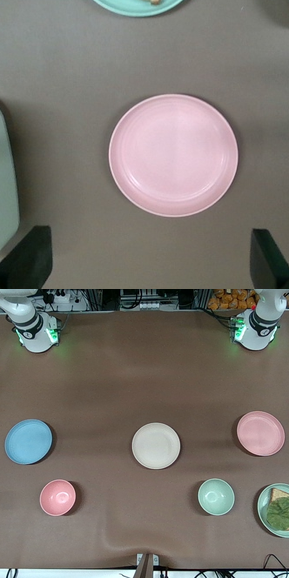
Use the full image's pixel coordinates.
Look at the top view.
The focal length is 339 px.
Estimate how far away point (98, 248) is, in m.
0.580
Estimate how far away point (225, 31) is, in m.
0.498
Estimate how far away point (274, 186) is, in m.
0.547
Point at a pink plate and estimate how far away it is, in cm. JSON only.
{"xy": [172, 155], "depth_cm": 54.0}
